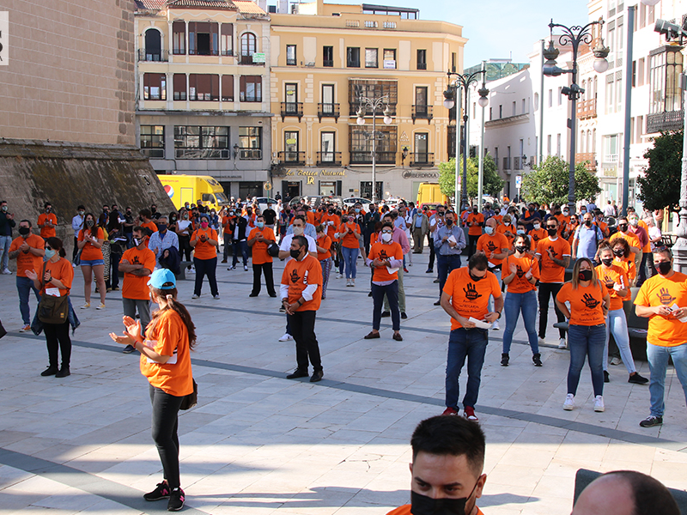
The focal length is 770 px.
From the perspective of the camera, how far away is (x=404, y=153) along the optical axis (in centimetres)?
5712

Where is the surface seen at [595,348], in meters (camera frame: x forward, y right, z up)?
(7.72, 2.55, -0.92)

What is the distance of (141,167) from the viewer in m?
28.1

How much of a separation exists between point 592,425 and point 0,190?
17798mm

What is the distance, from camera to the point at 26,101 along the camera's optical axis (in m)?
22.6

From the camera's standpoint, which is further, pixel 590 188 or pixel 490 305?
pixel 590 188

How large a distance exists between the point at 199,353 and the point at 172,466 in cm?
525

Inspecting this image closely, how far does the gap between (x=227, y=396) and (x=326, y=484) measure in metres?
2.73

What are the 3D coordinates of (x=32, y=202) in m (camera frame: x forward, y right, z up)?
(21.59, -8.68, 1.52)

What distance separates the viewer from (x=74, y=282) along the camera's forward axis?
17842 mm

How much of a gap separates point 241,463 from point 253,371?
3.20 metres

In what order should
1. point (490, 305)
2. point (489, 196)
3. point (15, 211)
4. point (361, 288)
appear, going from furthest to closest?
point (489, 196) > point (15, 211) > point (361, 288) > point (490, 305)

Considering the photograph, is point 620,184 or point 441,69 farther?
point 441,69

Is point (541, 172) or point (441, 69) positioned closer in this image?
point (541, 172)

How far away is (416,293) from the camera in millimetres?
16398

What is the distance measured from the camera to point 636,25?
38.0 meters

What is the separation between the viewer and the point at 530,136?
54876mm

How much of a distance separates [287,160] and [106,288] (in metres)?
39.9

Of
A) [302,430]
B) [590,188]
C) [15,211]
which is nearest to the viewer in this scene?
[302,430]

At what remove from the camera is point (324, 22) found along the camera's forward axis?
5556cm

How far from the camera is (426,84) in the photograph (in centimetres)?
5725

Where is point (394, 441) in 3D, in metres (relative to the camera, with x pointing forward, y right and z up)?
(6.80, 0.45, -1.63)

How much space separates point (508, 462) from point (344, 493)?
4.92ft
